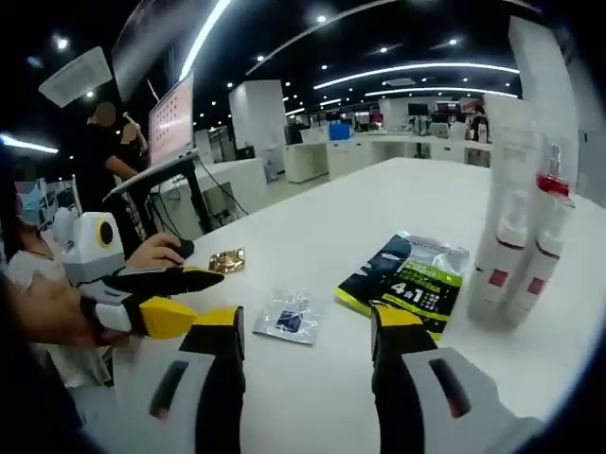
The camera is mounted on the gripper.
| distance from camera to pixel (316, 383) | 12 cm |
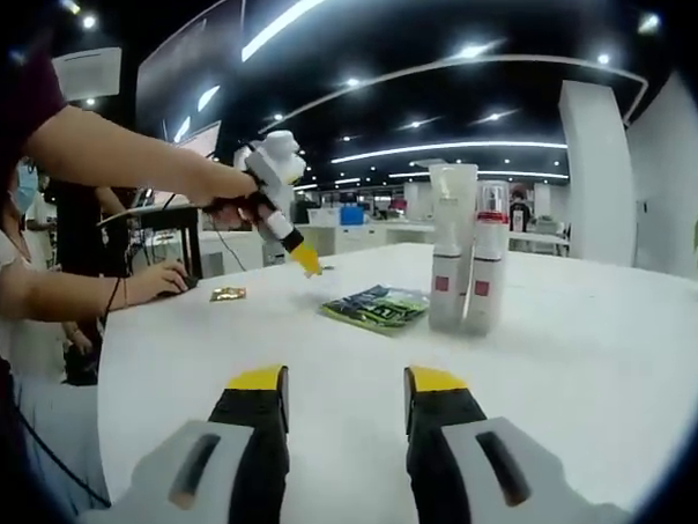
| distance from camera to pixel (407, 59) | 208 cm |
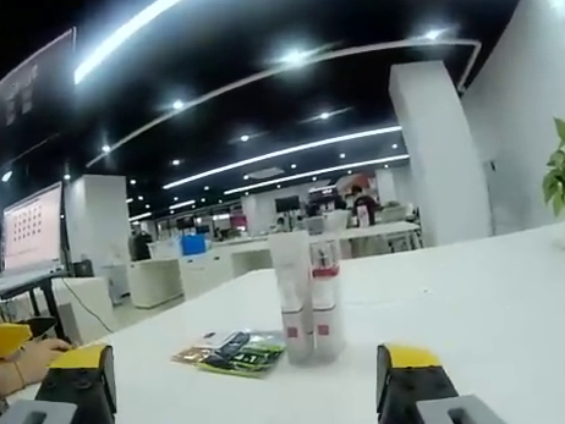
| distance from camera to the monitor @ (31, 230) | 49 cm |
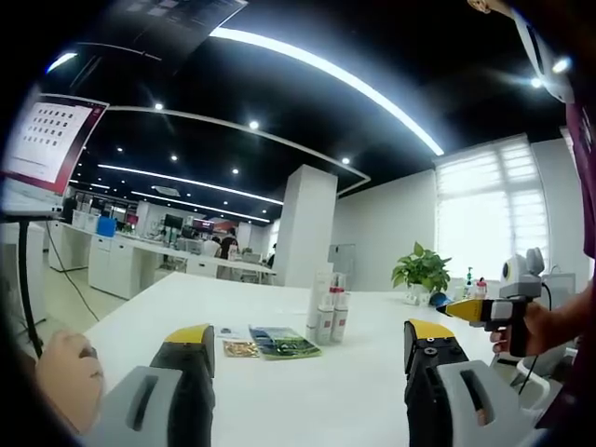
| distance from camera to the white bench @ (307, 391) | 21 cm |
